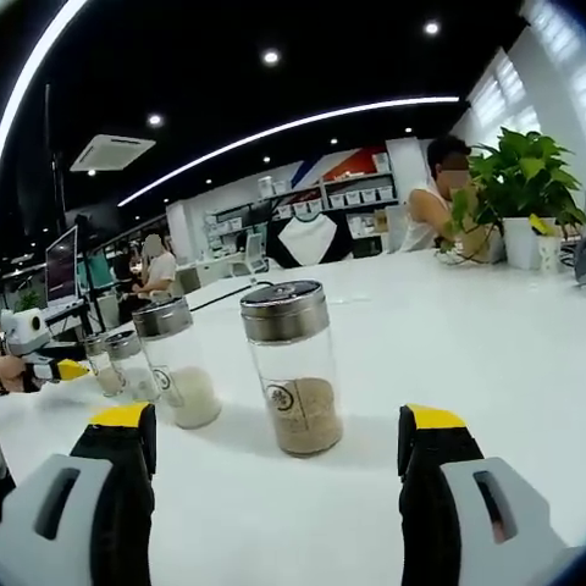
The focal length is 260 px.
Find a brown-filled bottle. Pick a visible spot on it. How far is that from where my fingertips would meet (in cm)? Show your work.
Where the fingertips would meet: pixel (297, 399), depth ≈ 12.8 cm
Brown-filled bottle: pixel (292, 366), depth ≈ 14.8 cm
Ahead = object depth - fingertip depth = 14.8 - 12.8 = 2.0 cm
Right of the fingertips ≈ -0.2 cm
Down from the fingertips ≈ -1.2 cm
Straight-line distance = sqrt(ahead^2 + right^2 + down^2) = sqrt(2.0^2 + (-0.2)^2 + (-1.2)^2) = 2.3 cm
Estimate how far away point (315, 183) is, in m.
4.79
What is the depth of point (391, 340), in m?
0.31
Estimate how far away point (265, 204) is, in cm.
380.2
